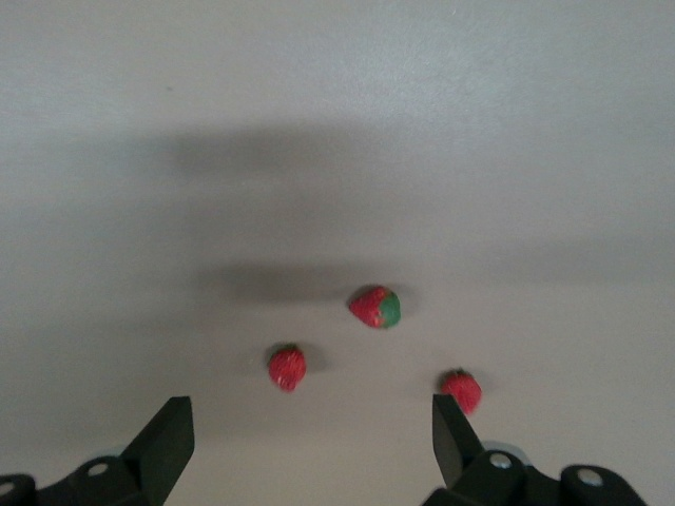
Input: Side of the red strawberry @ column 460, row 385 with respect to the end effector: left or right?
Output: right
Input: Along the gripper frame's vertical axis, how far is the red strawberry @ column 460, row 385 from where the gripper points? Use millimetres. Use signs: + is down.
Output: 62
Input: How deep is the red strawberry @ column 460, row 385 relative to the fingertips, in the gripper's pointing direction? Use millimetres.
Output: 151
